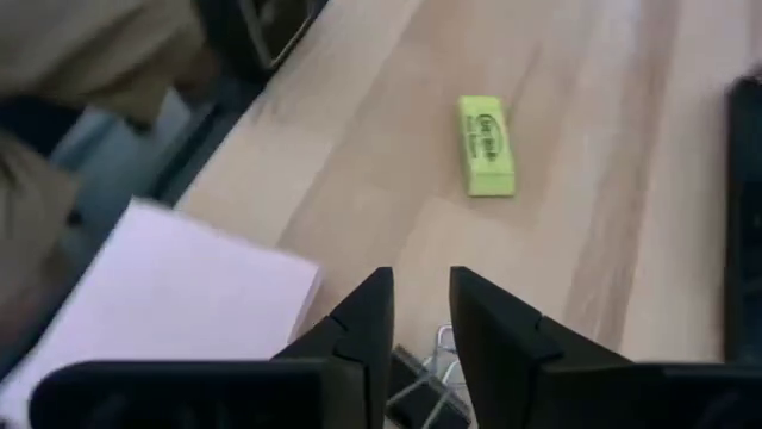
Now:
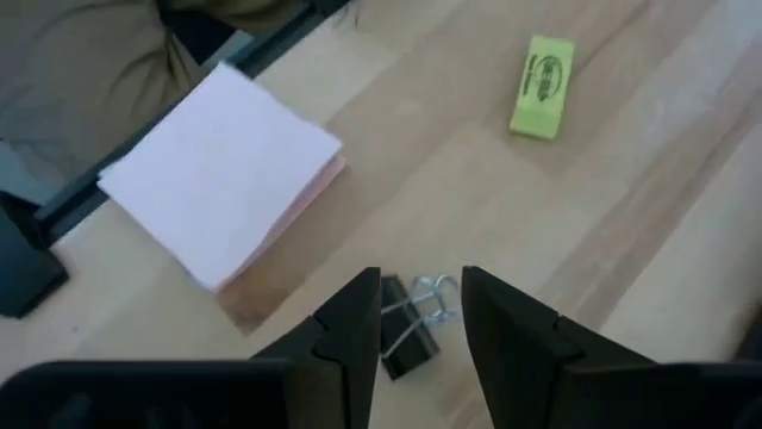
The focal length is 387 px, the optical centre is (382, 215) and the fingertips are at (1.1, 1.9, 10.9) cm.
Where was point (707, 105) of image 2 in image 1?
[619, 129]
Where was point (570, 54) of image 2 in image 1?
[498, 108]
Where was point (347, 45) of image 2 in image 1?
[272, 141]
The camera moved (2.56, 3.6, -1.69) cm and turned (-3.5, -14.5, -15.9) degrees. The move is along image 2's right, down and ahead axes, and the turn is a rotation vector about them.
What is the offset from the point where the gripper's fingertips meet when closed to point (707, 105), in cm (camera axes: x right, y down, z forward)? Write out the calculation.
In image 1: (619, 129)
Lens distortion: small
Corrected for the turn = (619, 129) rotated by (3.5, 14.5, 15.9) degrees = (810, 182)
Shift in x = 810 − 707 = 103 px
Pixels from centre = 810 − 382 = 428 px
Depth = (focal length × move right − pixels from centre × move ahead) ÷ shift = (387 × 2.56 − 428 × (-1.69)) ÷ 103 = (990.72 − (-723.32)) ÷ 103 = 1714.04 ÷ 103 = 16.6 cm
Right of the camera ≈ 14.1 cm
Down from the camera ≈ -4.8 cm
Offset = (right, down, depth) − fingertips = (14.1, -4.8, 16.6) − (1.1, 1.9, 10.9) = (13.0, -6.7, 5.7) cm
Would closing now pinch that exact spot? no
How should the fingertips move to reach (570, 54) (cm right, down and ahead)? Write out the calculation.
In image 1: (498, 108)
Lens distortion: small
Corrected for the turn = (498, 108) rotated by (3.5, 14.5, 15.9) degrees = (652, 123)
Shift in x = 652 − 570 = 82 px
Pixels from centre = 652 − 382 = 270 px
Depth = (focal length × move right − pixels from centre × move ahead) ÷ shift = (387 × 2.56 − 270 × (-1.69)) ÷ 82 = (990.72 − (-456.3)) ÷ 82 = 1447.02 ÷ 82 = 17.6 cm
Right of the camera = (x − centre x) × depth ÷ focal length = (570 − 382) × 17.6 ÷ 387 = 8.5 cm
Down from the camera = (y − centre y) × depth ÷ focal length = (54 − 215) × 17.6 ÷ 387 = -7.3 cm
Offset = (right, down, depth) − fingertips = (8.5, -7.3, 17.6) − (1.1, 1.9, 10.9) = (7.4, -9.2, 6.7) cm
Would closing now pinch that exact spot? no
